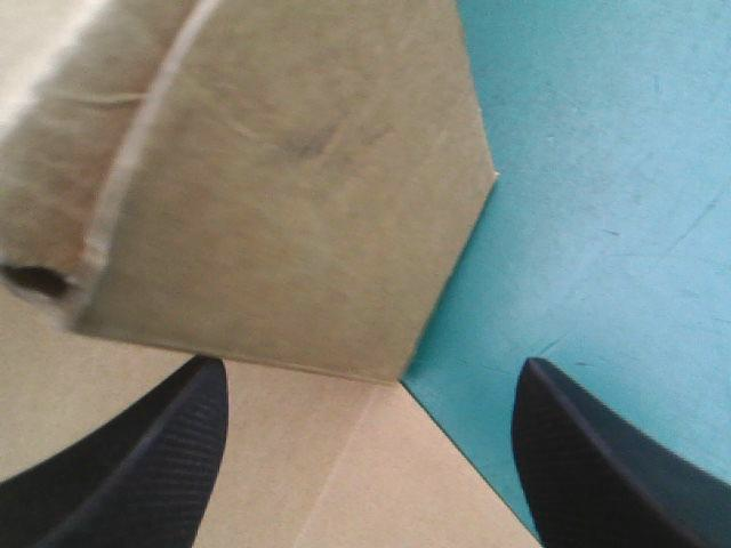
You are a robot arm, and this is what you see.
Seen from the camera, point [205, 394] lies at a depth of 10.6 centimetres.
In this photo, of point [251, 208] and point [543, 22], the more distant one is point [543, 22].
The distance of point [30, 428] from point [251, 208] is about 27.8 centimetres.
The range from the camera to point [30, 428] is 31.1 centimetres.
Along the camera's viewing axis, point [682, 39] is 24.3 centimetres out.
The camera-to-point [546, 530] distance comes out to 10.3 centimetres.
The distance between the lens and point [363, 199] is 14.6 centimetres.
